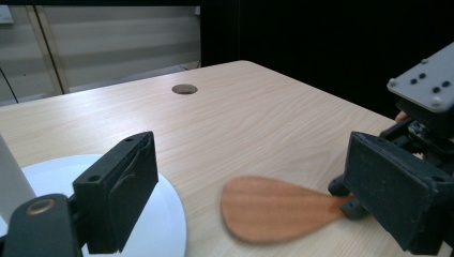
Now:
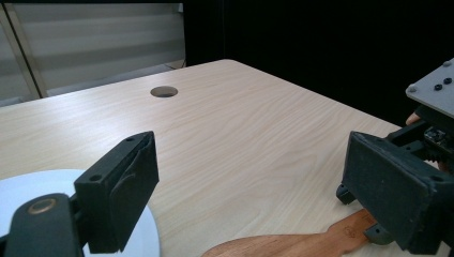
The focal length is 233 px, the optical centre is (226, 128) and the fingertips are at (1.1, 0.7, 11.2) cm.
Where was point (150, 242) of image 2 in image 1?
[178, 219]
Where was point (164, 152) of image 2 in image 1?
[185, 144]
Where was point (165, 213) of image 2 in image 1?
[189, 197]
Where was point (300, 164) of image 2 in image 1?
[314, 159]
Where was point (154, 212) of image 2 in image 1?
[180, 195]
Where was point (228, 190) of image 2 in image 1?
[246, 179]
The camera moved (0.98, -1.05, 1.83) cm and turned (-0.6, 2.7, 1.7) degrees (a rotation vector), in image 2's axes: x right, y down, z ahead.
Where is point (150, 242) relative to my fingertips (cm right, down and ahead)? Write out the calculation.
Same point in image 1: (178, 219)
Lens distortion: small
Without the rotation = (178, 219) rotated by (0.6, -2.7, -1.7) degrees = (169, 219)
Parallax in y = 219 - 242 = -23 px
Pixels from centre = 219 - 128 = 91 px
Depth = (focal length × move down - pixels from centre × move ahead) / parallax = (233 × (-1.05) - 91 × 1.83) / (-23) = (-244.65 - 166.53) / (-23) = -411.18 / (-23) = 17.9 cm
Right of the camera ≈ -5.9 cm
Down from the camera ≈ 8.9 cm
Offset = (right, down, depth) - fingertips = (-5.9, 8.9, 17.9) - (1.1, 0.7, 11.2) = (-7.0, 8.2, 6.7) cm
Is that point where the fingertips would close? no
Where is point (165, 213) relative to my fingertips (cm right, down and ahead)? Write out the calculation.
Same point in image 1: (189, 197)
Lens distortion: small
Without the rotation = (189, 197) rotated by (0.6, -2.7, -1.7) degrees = (180, 196)
Parallax in y = 196 - 213 = -17 px
Pixels from centre = 196 - 128 = 68 px
Depth = (focal length × move down - pixels from centre × move ahead) / parallax = (233 × (-1.05) - 68 × 1.83) / (-17) = (-244.65 - 124.44) / (-17) = -369.09 / (-17) = 21.7 cm
Right of the camera = (x - centre x) × depth / focal length = (165 - 226) × 21.7 / 233 = -5.7 cm
Down from the camera = (y - centre y) × depth / focal length = (213 - 128) × 21.7 / 233 = 7.9 cm
Offset = (right, down, depth) - fingertips = (-5.7, 7.9, 21.7) - (1.1, 0.7, 11.2) = (-6.8, 7.2, 10.5) cm
Is that point where the fingertips would close? no
